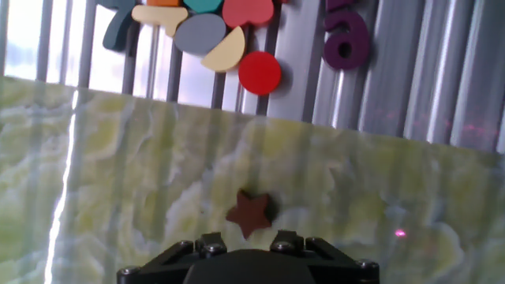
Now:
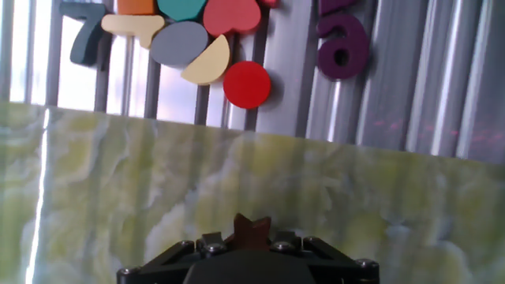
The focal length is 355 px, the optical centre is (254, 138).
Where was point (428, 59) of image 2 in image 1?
[425, 54]
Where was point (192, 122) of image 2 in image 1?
[209, 106]
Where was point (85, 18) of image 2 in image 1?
[117, 8]
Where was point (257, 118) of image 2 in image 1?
[268, 104]
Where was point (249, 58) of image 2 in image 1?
[262, 48]
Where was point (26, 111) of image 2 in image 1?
[60, 92]
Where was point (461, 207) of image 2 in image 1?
[454, 190]
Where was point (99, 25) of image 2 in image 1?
[129, 15]
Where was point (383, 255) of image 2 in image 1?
[382, 236]
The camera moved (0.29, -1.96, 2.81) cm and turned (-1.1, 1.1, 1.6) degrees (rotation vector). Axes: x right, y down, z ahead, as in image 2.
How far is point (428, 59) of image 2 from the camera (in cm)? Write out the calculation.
Same point in image 1: (425, 54)
Lens distortion: small
Corrected for the turn = (425, 54) rotated by (1.1, -1.1, -1.6) degrees = (415, 43)
Disparity in y = 43 - 59 = -16 px
Pixels from centre = 43 - 138 = -95 px
Depth = (focal length · move down - pixels from centre · move ahead) / disparity = (355 · (-1.96) - (-95) · 2.81) / (-16) = (-695.8 - (-266.95)) / (-16) = -428.85 / (-16) = 26.8 cm
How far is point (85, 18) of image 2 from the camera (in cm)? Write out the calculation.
Same point in image 1: (117, 8)
Lens distortion: small
Corrected for the turn = (117, 8) rotated by (1.1, -1.1, -1.6) degrees = (104, 3)
Disparity in x = 104 - 85 = 19 px
Pixels from centre = 104 - 254 = -150 px
Depth = (focal length · move right - pixels from centre · move ahead) / disparity = (355 · 0.29 - (-150) · 2.81) / 19 = (102.95 - (-421.5)) / 19 = 524.45 / 19 = 27.6 cm
